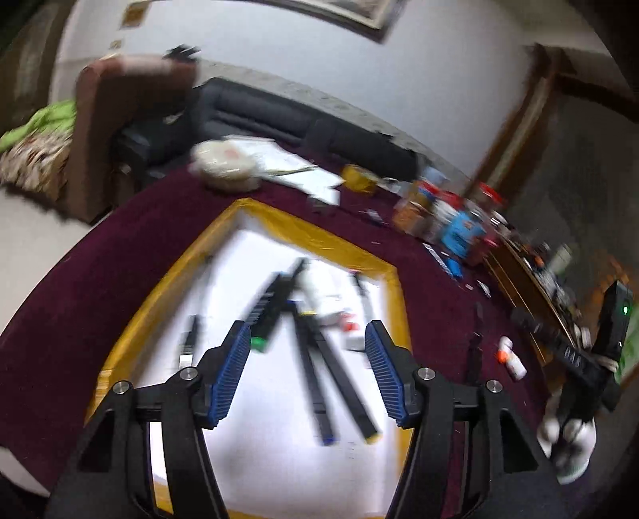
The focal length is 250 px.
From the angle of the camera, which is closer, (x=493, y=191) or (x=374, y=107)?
(x=493, y=191)

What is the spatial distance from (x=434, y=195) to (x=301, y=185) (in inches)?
12.28

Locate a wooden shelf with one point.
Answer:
(531,288)

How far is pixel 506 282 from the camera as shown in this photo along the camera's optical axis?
0.986m

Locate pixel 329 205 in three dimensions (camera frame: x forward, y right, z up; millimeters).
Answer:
(454, 41, 107)

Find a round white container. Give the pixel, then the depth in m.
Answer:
[224, 163], 0.349 m

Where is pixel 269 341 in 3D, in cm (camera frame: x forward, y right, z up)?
(21.0, -3.3, -7.1)

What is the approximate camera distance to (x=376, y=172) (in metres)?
1.527

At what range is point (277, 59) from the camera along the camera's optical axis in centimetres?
127.5

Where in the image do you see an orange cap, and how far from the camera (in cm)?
(502, 357), 34.3 cm

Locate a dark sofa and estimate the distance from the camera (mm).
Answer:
(279, 116), 1327 mm

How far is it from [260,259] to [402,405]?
248mm

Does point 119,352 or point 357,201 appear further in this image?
point 357,201

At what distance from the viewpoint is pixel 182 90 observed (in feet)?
3.883

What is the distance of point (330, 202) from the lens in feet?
1.494

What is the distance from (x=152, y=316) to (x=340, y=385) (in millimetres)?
166

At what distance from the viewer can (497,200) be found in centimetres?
49.0

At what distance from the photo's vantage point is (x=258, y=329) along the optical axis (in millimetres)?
210

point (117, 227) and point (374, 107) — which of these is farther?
point (374, 107)

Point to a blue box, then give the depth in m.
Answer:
(459, 227), 0.556 m

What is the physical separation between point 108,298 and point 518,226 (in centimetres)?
191.6

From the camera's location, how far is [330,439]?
0.525 ft

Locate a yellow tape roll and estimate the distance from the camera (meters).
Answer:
(359,177), 0.634 meters
